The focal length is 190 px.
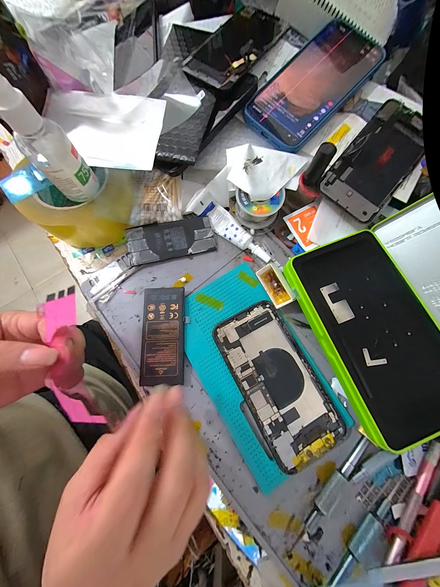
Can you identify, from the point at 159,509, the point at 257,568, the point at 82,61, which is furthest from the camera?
the point at 82,61

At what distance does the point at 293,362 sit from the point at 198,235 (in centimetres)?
17.8

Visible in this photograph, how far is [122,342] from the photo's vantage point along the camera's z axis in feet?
0.677

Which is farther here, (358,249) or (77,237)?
(77,237)

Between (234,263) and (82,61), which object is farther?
(82,61)

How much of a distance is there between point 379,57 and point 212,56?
0.217 meters

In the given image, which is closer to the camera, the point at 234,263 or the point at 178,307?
the point at 178,307

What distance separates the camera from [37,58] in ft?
0.661

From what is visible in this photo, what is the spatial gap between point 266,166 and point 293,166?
0.102ft

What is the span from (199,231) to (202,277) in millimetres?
56

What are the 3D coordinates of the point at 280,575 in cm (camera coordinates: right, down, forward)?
(5.2, 24.4, 16.4)

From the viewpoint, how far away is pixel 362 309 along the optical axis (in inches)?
7.57

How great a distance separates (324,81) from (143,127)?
217mm

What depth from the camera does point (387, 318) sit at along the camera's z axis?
0.621 ft

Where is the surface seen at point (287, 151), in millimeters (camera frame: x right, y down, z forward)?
(77, -161, 216)

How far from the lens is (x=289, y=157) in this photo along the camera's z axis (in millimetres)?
215

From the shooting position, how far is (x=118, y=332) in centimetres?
20.9

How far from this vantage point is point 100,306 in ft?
0.705

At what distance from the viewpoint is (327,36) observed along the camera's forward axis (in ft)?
0.733

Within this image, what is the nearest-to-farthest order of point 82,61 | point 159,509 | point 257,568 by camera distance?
point 159,509 → point 257,568 → point 82,61

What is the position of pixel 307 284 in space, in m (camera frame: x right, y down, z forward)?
(0.091, -0.009, 0.198)

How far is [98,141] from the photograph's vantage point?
228mm

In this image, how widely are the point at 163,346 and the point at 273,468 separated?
15.4 cm
